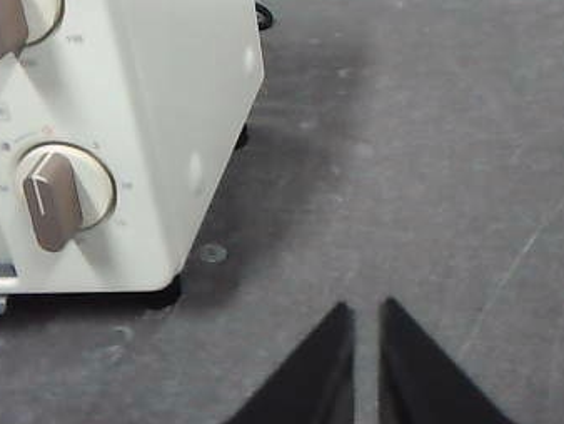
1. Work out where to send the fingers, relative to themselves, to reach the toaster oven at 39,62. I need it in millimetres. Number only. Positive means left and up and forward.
(109, 5, 143)
